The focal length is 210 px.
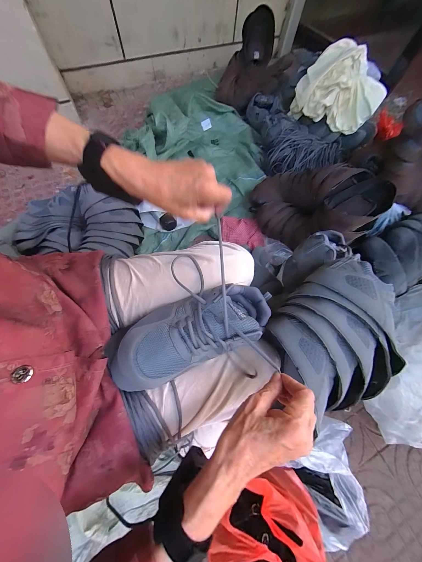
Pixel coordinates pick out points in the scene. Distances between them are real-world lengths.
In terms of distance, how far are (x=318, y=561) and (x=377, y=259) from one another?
0.760 meters

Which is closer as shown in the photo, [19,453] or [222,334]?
[19,453]

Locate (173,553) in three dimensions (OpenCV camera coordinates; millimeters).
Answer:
(-33, 242, 183)

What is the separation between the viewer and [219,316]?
1.041ft

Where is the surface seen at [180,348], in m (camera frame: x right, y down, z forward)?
(-0.043, 0.095, 0.292)

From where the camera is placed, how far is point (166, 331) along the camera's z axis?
11.81 inches

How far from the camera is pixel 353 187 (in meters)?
0.713

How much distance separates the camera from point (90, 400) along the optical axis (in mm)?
254

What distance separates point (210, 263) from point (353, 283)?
0.235m

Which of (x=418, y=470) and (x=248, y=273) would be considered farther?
(x=418, y=470)

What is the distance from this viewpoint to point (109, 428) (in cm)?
27.9

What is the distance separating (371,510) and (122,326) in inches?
34.56

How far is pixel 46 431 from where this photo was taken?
0.192 metres

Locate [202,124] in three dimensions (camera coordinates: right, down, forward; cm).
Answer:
(-4.1, -77.2, 101.9)

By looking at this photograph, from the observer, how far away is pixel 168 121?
80.8 centimetres

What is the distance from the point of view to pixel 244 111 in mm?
1055

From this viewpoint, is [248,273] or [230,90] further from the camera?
[230,90]

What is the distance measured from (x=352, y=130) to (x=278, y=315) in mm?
1098

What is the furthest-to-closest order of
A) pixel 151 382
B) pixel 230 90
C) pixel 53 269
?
pixel 230 90 → pixel 53 269 → pixel 151 382

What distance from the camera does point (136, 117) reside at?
3.372 ft

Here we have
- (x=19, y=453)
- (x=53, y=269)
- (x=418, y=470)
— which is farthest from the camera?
(x=418, y=470)

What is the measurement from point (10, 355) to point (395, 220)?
3.375 ft

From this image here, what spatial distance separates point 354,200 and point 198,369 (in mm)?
745
